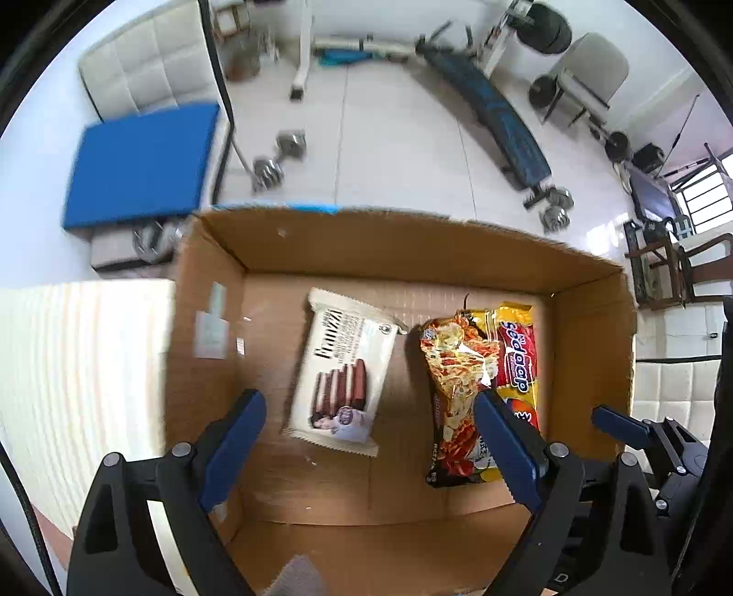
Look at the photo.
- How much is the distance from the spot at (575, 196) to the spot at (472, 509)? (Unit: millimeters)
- 1635mm.
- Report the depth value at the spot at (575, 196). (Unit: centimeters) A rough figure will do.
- 116cm.
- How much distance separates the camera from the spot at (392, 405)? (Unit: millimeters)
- 231mm.
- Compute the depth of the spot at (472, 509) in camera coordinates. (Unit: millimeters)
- 224mm.
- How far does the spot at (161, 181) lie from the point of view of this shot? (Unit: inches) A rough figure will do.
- 17in.
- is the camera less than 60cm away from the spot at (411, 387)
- Yes.
